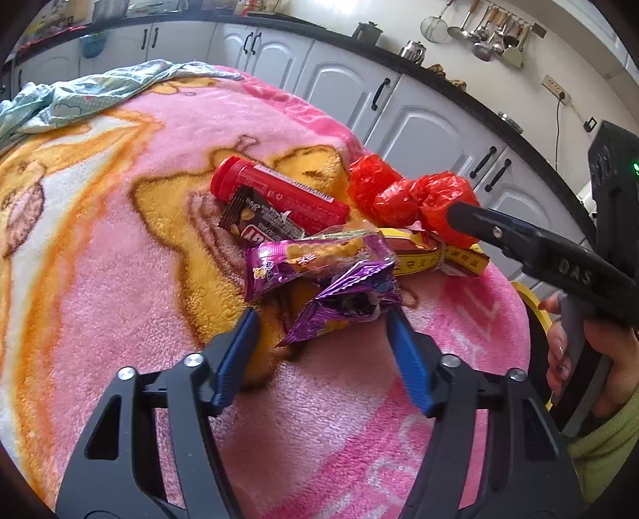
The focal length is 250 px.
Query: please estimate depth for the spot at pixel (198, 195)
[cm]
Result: Approximately 16 cm.
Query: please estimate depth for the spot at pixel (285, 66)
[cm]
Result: Approximately 83 cm.
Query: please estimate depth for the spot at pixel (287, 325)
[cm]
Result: Approximately 12 cm.
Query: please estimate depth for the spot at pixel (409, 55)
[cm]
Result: Approximately 75 cm.
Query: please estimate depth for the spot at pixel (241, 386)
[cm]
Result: Approximately 9 cm.
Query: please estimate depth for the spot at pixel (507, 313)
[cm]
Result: Approximately 19 cm.
